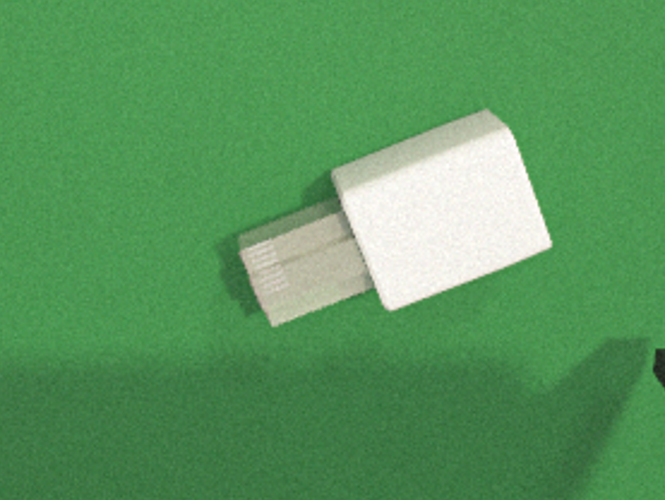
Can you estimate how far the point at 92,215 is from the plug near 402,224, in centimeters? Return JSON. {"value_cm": 4.3}
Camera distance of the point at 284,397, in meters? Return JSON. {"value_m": 0.167}
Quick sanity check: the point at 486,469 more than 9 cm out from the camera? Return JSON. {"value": true}
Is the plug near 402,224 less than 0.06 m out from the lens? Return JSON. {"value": false}
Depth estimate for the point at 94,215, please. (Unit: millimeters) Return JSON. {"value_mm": 155}
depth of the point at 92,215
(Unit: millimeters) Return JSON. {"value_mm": 155}
